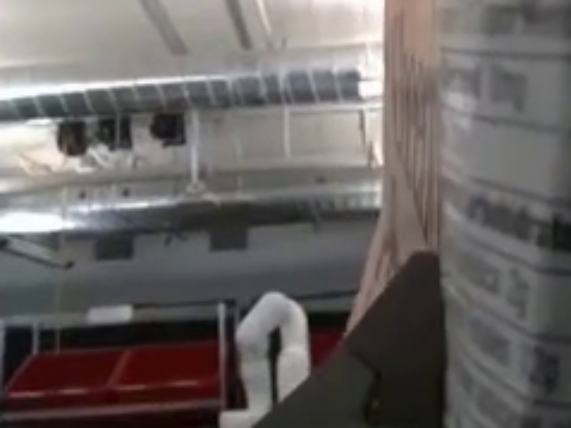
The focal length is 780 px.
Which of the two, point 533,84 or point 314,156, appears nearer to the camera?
point 533,84

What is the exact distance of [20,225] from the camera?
537.8 cm

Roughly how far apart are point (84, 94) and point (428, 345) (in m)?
4.750

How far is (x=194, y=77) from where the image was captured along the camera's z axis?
4495mm

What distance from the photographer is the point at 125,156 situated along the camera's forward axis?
5.309 meters

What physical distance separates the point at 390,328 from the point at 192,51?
178.66 inches

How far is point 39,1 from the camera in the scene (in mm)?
3946

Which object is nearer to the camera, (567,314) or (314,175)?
(567,314)

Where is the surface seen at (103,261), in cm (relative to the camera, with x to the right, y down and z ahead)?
(-121.6, 31.6, 552.9)

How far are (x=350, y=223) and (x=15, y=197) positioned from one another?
223.3 centimetres

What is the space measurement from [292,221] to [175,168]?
0.870m

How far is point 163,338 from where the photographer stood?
527.2 cm

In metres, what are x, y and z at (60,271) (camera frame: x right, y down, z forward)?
(-1.502, 0.379, 5.545)

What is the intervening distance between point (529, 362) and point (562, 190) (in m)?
0.013

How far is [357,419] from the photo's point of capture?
63 millimetres

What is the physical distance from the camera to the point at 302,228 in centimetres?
547.0

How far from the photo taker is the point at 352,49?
4355 mm

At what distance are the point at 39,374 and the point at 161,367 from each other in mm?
719

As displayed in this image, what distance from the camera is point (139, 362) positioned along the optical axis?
4820mm

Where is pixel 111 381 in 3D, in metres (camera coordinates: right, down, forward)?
(-0.982, 0.954, 4.699)
